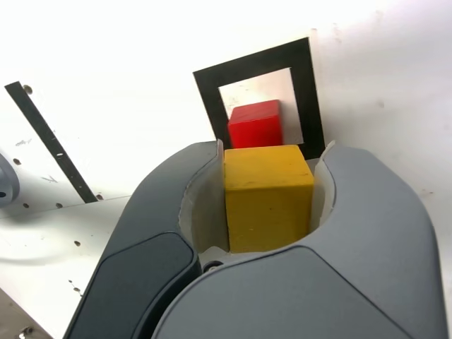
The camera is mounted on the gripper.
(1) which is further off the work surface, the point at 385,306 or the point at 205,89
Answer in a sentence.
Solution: The point at 385,306 is higher.
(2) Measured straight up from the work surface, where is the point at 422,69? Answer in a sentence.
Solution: Its height is 0.000 metres.
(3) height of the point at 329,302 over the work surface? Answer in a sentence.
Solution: Its height is 0.206 metres.
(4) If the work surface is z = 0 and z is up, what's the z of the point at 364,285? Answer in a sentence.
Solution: It's 0.201 metres up.
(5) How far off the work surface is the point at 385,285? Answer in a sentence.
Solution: Its height is 0.201 metres.
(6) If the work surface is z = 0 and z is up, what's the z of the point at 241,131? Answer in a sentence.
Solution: It's 0.041 metres up.
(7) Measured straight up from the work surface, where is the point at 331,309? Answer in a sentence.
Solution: Its height is 0.207 metres.
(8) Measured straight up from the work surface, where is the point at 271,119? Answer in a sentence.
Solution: Its height is 0.041 metres.
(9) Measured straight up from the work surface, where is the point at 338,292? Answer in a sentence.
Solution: It's 0.203 metres up.
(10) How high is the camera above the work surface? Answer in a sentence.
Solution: It's 0.240 metres up.
